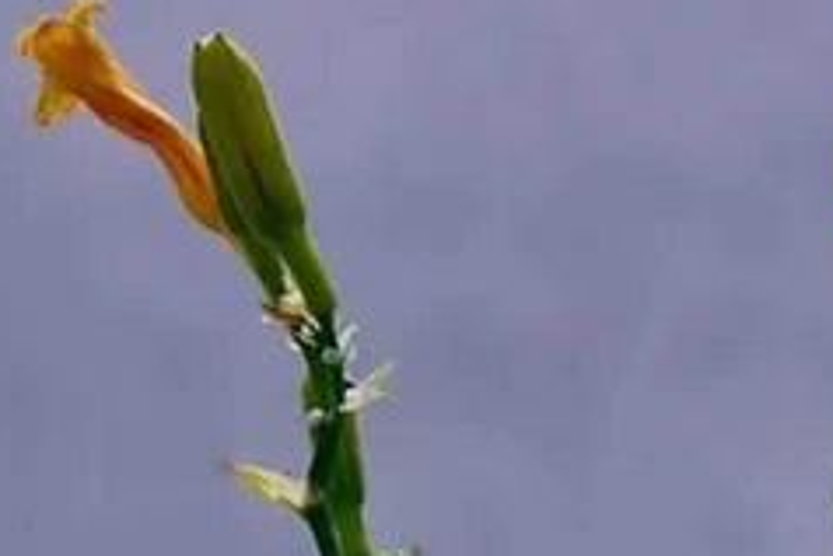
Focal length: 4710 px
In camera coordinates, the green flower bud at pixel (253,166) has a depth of 85.8 centimetres.
